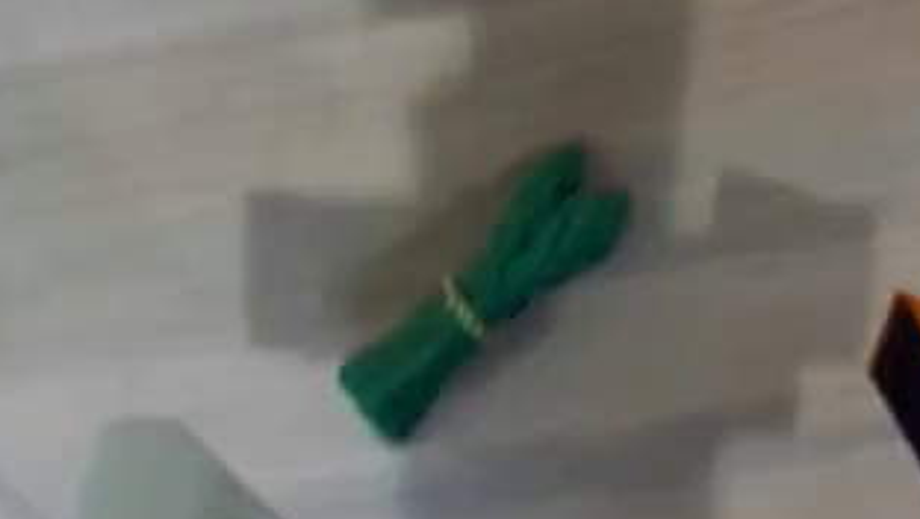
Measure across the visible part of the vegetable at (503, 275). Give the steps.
True size ≈ 9.0 cm
Edges: (365, 414), (590, 189)
Apparent size = sqrt((590 - 365)^2 + (414 - 189)^2) = 318 px
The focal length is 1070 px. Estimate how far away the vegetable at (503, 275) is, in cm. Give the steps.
Depth = focal length * true size / apparent size = 1070 * 9.0 / 318 = 30.3 cm
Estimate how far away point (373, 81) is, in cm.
30.7
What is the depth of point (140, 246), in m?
0.321
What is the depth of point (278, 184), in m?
0.315
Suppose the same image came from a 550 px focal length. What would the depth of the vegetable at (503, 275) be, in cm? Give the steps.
Depth = focal length * true size / apparent size = 550 * 9.0 / 318 = 15.6 cm
